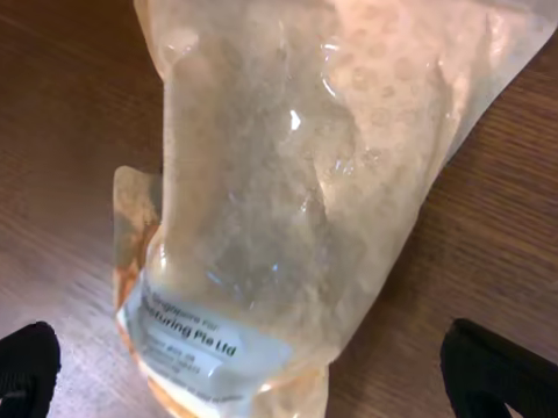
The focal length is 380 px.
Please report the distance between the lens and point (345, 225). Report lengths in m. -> The camera is 0.111 meters from point (345, 225).
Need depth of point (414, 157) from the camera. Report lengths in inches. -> The camera is 4.4 inches from point (414, 157).
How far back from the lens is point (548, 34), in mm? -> Somewhere near 122 millimeters.
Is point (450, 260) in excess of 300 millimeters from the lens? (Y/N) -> N
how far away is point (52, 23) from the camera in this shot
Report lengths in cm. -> About 17.4 centimeters from the camera.
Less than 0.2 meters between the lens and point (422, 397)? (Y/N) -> Y
